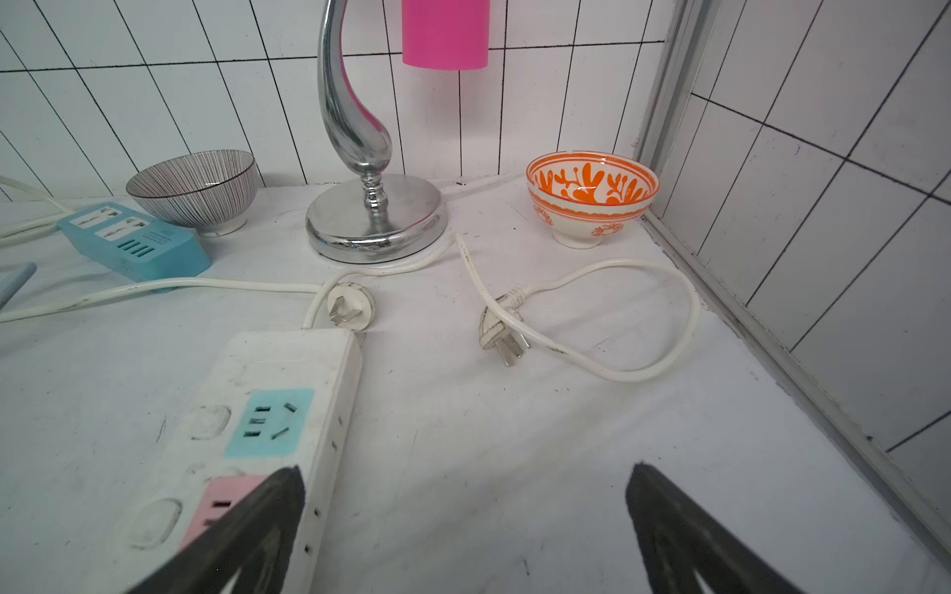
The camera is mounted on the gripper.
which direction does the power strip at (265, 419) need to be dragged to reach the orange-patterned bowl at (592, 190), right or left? Right.
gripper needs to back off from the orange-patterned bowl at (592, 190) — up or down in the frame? Down.
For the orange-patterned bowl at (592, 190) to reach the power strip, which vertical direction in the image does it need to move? Down.
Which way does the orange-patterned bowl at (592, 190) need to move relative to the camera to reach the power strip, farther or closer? Closer.
